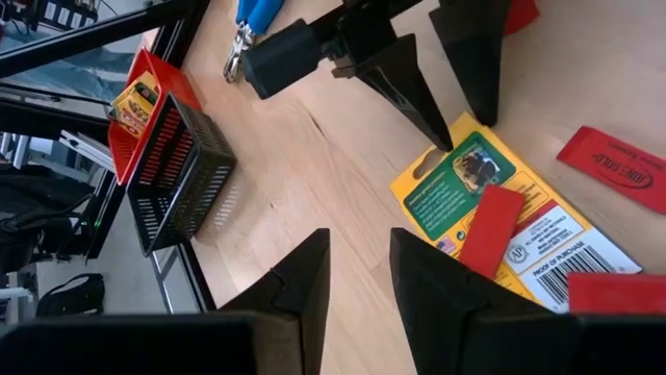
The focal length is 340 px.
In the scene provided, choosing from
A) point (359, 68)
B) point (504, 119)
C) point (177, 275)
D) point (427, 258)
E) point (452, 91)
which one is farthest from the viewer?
point (177, 275)

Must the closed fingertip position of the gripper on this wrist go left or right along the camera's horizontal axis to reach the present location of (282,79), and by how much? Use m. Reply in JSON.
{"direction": "left", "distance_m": 0.033}

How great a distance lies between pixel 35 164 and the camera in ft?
6.62

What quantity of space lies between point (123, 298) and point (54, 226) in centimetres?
263.3

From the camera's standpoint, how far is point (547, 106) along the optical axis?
182 millimetres

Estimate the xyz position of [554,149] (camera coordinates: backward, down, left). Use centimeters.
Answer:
(-17.8, -1.9, -11.8)

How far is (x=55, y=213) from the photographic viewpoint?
0.60 metres

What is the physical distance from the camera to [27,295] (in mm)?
3038

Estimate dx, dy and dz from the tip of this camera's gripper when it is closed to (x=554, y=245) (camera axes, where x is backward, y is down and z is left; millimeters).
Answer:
(-59, 11, -101)

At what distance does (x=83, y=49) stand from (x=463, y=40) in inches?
17.65

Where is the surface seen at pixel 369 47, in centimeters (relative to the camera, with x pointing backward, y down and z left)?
(-16.5, -6.8, -1.9)

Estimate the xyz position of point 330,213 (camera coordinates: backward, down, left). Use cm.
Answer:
(-27.6, 2.2, 0.0)

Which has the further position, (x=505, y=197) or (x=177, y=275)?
(x=177, y=275)

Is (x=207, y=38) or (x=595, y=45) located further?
(x=207, y=38)

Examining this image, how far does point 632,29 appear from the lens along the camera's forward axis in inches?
6.38

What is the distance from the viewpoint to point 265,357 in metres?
0.04

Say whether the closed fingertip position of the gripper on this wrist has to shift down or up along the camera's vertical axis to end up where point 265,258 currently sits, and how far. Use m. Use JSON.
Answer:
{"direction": "down", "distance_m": 0.051}

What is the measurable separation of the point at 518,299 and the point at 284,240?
260 mm

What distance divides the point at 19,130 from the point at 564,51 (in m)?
0.58

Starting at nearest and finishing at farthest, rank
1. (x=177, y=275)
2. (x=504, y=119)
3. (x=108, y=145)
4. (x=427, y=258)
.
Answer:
(x=427, y=258) < (x=504, y=119) < (x=177, y=275) < (x=108, y=145)

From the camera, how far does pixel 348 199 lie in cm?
26.5

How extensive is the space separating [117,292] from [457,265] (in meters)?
3.45

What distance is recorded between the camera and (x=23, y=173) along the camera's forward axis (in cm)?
197.0

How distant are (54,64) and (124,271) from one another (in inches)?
114.04

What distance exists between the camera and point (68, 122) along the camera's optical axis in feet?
1.52

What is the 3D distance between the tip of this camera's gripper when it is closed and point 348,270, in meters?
0.16

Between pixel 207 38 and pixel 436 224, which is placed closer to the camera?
pixel 436 224
